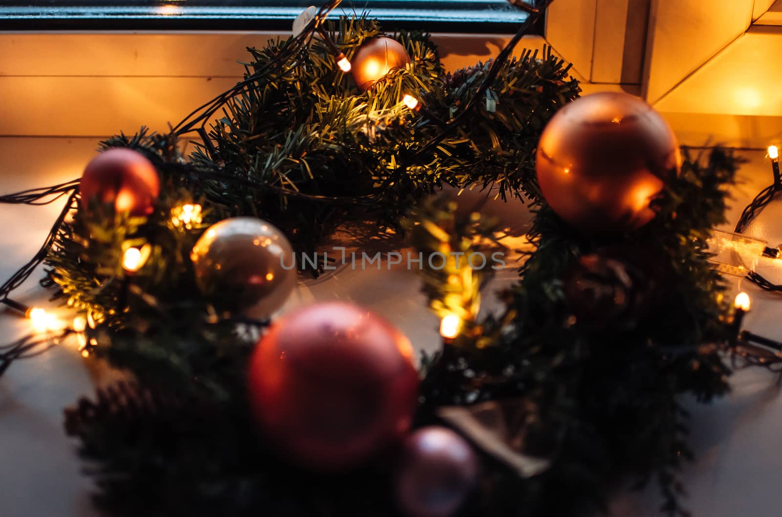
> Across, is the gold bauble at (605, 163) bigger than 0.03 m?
Yes
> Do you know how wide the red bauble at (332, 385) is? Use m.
Around 0.058 m, I'd say.
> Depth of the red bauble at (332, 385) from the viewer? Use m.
Close to 0.343 m.
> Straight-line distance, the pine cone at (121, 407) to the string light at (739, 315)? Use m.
Straight line: 0.248 m.
